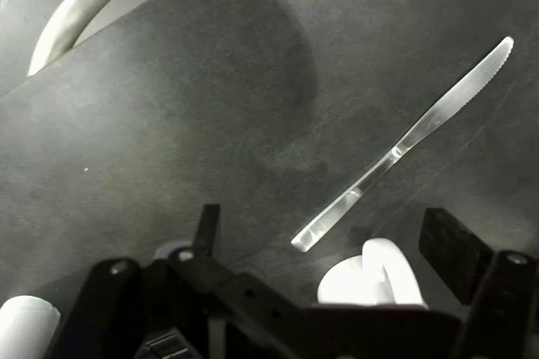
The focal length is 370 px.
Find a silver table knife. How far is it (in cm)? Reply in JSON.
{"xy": [473, 81], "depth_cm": 26.4}
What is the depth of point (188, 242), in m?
0.315
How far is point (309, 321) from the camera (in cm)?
7.9
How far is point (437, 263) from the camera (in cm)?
14.6
